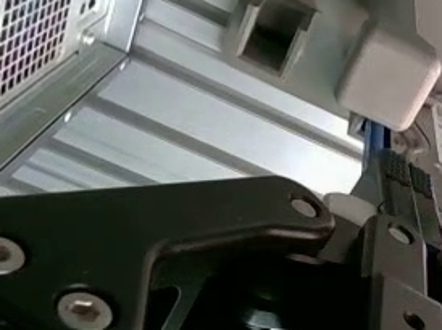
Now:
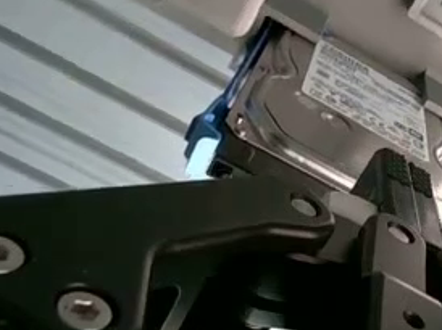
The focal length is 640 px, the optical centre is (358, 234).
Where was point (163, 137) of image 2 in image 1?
hidden
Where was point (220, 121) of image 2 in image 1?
hidden
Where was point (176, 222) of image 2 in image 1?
on the gripper
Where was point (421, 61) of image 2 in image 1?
out of view
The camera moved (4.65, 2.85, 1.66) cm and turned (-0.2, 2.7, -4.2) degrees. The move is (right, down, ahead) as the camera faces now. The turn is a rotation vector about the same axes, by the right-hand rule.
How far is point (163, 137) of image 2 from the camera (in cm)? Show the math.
In image 1: hidden, so can't triangulate
Depth by eye: about 38.6 cm
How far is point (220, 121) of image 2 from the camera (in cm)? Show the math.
In image 1: hidden, so can't triangulate
Depth by eye: about 21.9 cm
